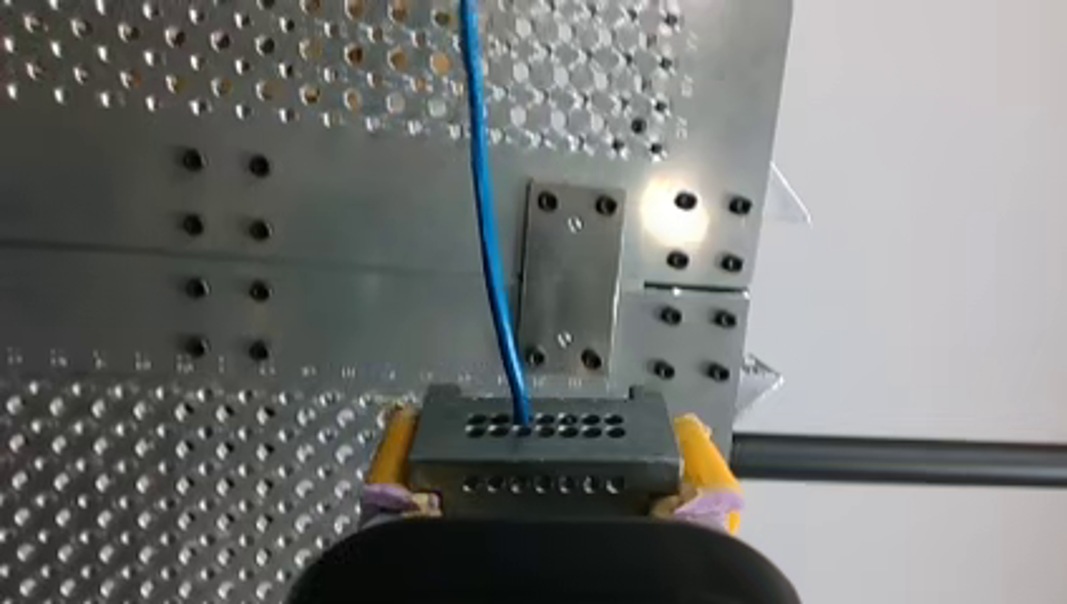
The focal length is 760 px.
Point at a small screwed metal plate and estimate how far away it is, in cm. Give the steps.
Location: (572, 283)
Opposite edges: (562, 373), (576, 187)
Size in pixels = √((576 - 562)² + (373 - 187)²) = 187 px
True size ≈ 9.8 cm
Depth = focal length × true size / size in pixels = 760 × 9.8 / 187 = 39.8 cm
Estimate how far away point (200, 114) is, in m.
0.359
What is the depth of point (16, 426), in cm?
38.2
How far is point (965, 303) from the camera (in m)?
0.463
